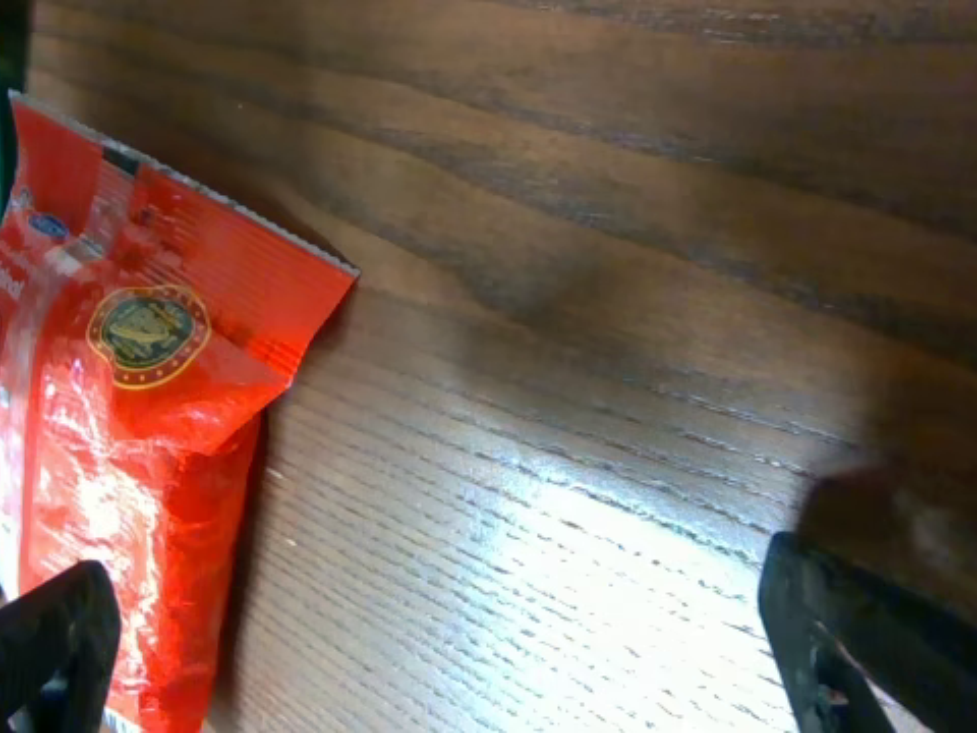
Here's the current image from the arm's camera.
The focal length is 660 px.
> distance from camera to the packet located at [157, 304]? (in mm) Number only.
150
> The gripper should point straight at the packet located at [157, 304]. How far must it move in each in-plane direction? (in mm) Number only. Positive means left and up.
(60, 21)
